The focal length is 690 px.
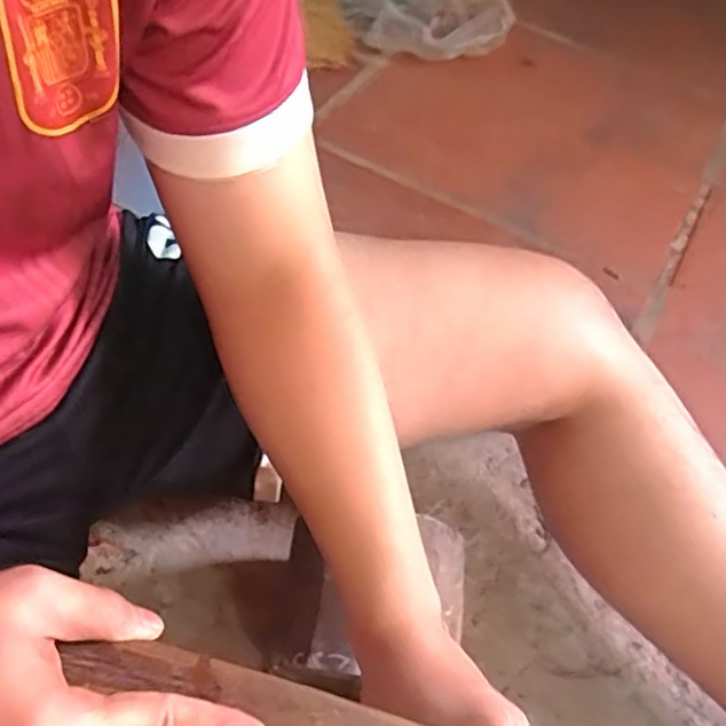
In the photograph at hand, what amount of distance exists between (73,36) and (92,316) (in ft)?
0.58

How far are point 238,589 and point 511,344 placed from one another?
29.7 cm

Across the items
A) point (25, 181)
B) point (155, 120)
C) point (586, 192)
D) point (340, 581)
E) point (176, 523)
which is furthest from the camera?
point (586, 192)

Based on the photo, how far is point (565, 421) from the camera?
21.24 inches

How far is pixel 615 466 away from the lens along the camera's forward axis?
52.2 cm

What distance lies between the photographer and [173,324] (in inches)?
18.17

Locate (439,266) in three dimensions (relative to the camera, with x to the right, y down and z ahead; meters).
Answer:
(0.054, -0.069, 0.529)

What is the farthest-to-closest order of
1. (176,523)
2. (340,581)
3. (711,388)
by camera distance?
1. (711,388)
2. (176,523)
3. (340,581)

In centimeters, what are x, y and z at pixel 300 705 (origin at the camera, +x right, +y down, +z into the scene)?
(-2.5, 13.8, 26.2)

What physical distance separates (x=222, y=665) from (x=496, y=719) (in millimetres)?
141

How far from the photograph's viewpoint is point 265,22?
0.32 metres

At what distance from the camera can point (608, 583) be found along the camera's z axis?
537mm

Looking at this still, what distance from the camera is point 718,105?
1167 millimetres

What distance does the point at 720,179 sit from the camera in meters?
1.05

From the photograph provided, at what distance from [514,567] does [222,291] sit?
1.269 ft

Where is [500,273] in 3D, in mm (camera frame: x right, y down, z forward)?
(98, -63, 527)

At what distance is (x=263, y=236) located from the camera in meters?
0.37

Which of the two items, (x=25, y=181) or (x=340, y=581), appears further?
(x=340, y=581)

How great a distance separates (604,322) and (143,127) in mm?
380

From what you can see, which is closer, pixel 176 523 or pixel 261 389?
pixel 261 389

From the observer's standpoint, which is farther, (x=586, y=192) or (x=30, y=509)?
(x=586, y=192)

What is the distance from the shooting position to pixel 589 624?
604mm

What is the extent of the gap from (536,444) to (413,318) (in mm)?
148
